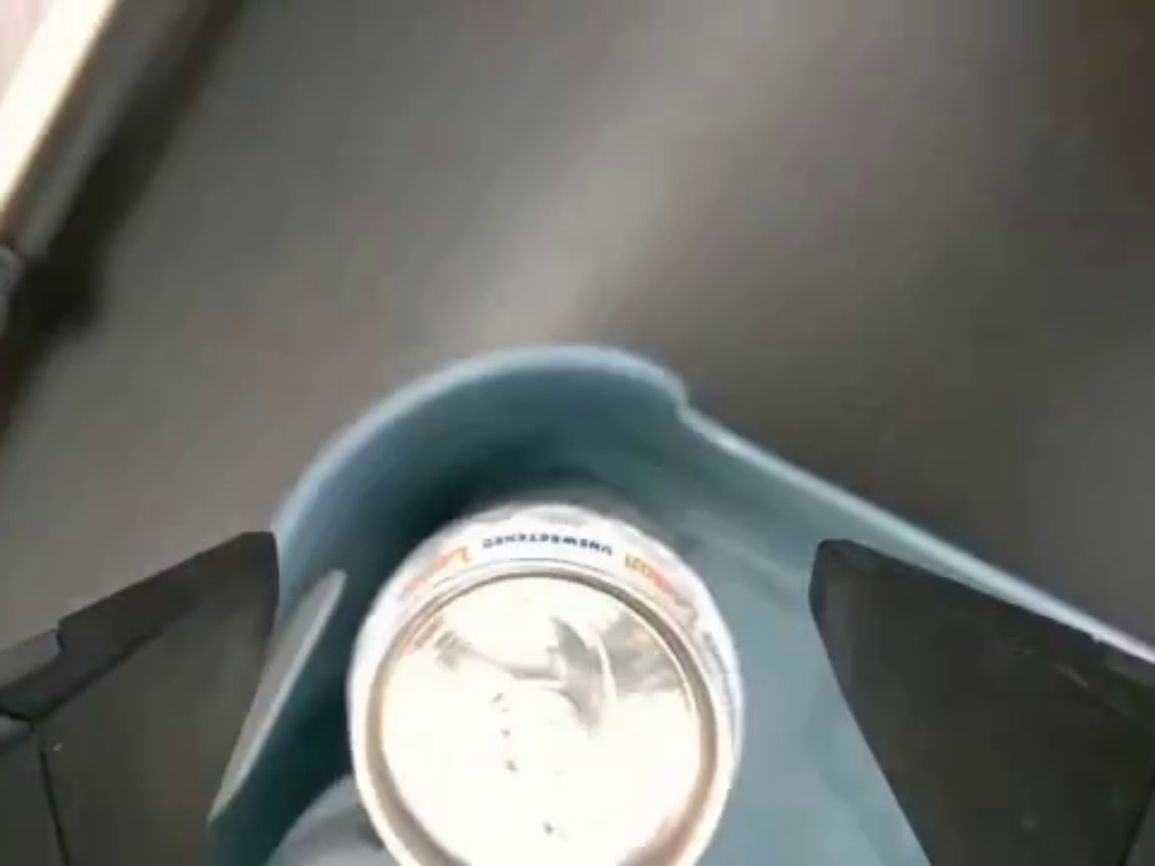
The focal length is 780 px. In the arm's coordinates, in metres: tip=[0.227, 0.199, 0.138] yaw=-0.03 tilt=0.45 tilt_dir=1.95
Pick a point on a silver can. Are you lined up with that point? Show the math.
Silver can: at (549, 701)
Spot straight below the gripper: (550, 575)
Gap right in the picture ≈ 0.000 m
Gap up in the picture ≈ -0.016 m
Picture right, in the arm's axes = (cos(yaw), sin(yaw)) = (cos(-0.03), sin(-0.03)) = (1.000, -0.030)
Picture up, in the arm's axes = (-sin(yaw), cos(yaw)) = (0.030, 1.000)
Move = gap right * picture right + gap up * picture up = 0.000 * (1.000, -0.030) + (-0.016) * (0.030, 1.000) = (0.000, -0.016) m
New position = tip + move = (0.227, 0.199) + (0.000, -0.016) = (0.227, 0.183) m
Distance to move = sqrt(0.000^2 + (-0.016)^2) = 0.016 m
Lined up (within 0.02 m)? 0.016 < 0.02, so yes
